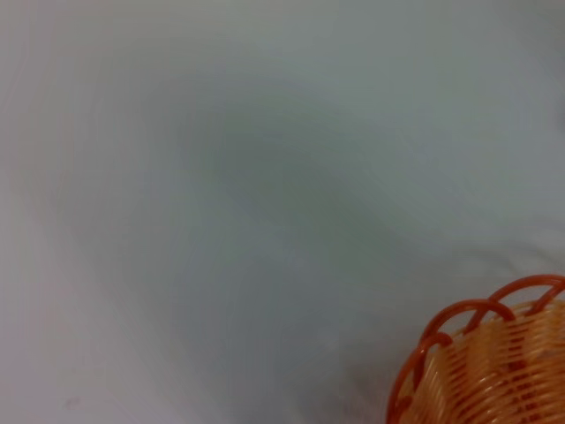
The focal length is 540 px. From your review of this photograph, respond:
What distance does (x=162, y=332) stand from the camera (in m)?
0.248

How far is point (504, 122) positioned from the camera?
30.9 cm

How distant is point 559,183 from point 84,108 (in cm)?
26.1

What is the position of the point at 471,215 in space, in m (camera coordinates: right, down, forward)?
(0.101, 0.001, 0.281)

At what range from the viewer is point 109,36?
318 millimetres

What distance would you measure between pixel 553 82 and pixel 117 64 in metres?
0.257

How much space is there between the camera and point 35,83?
300 millimetres

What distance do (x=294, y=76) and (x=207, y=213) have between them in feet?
0.332

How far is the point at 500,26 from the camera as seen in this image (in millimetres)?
344

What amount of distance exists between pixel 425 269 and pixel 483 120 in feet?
0.334

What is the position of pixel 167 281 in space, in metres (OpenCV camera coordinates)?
(-0.052, 0.032, 0.257)

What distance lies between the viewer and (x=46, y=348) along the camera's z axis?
0.242 metres

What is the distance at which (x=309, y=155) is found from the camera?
11.45 inches

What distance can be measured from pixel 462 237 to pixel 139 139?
17.6 cm

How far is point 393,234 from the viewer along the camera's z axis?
273 mm

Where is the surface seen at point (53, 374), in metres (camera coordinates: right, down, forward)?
(-0.098, 0.070, 0.237)

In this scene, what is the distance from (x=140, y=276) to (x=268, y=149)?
0.311 feet

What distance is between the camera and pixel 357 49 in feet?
1.071
